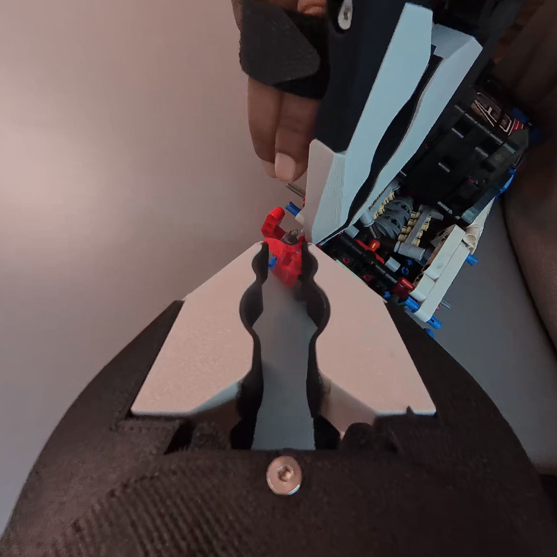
Compute the depth of the spot at pixel x=544, y=33 in camera coordinates.
Answer:
Approx. 0.229 m.
What's the z-distance of the spot at pixel x=386, y=267 from the camera?
Answer:
Approx. 0.161 m.
Could you estimate how far the spot at pixel x=60, y=433 is from the camera?
Answer:
Approx. 0.061 m.
Which lies at a shorter distance from the camera: the spot at pixel x=396, y=186 or the spot at pixel x=382, y=452?
Answer:
The spot at pixel x=382, y=452.
